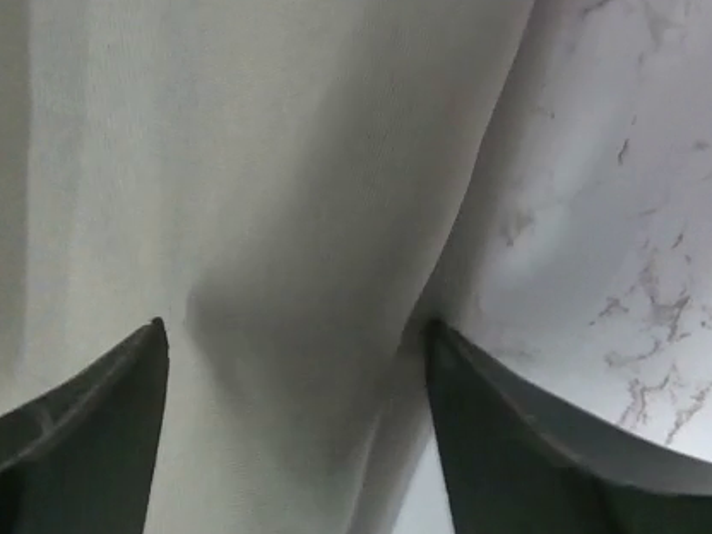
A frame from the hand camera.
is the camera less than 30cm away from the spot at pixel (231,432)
Yes.
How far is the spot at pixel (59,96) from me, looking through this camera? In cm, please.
14.2cm.
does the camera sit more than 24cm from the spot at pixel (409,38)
No.
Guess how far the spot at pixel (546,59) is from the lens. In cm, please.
12.4cm.
